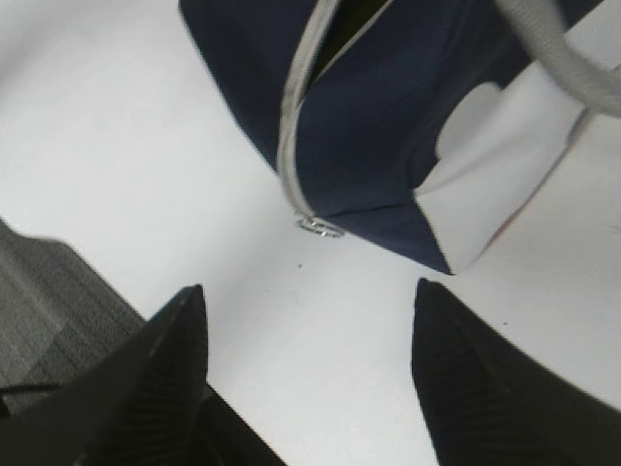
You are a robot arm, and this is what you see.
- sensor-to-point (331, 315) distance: 13.4 inches
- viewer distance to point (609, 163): 12.6 inches
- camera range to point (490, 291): 12.3 inches
